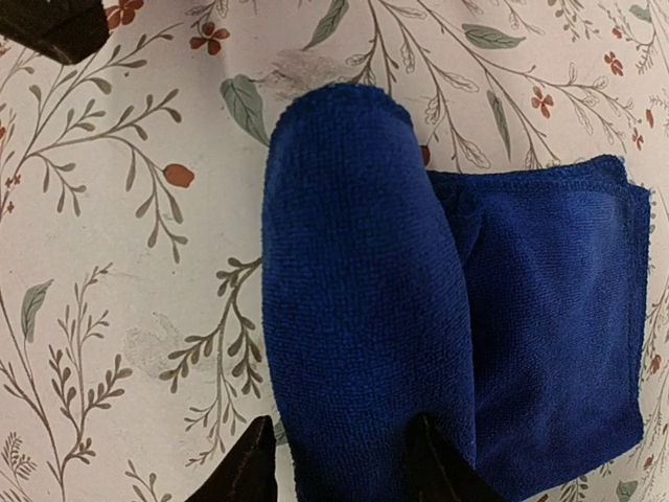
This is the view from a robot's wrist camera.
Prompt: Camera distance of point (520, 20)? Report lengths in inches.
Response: about 5.2 in

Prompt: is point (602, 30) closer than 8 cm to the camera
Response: no

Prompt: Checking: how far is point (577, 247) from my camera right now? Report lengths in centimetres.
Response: about 12.4 cm

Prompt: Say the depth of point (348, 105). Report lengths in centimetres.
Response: about 6.9 cm

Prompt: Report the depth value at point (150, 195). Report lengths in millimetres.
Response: about 108 mm

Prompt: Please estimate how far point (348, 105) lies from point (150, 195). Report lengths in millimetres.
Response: about 77 mm

